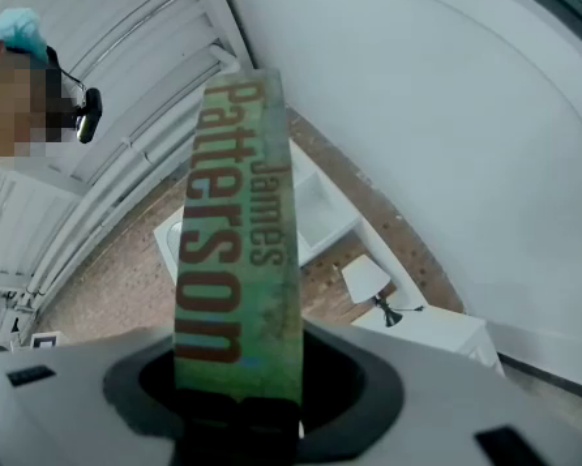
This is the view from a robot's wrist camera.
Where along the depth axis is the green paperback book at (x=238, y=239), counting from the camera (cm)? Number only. 7.5
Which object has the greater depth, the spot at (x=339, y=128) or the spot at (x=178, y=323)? spot at (x=339, y=128)
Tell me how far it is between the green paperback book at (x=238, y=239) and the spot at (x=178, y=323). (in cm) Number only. 4.1
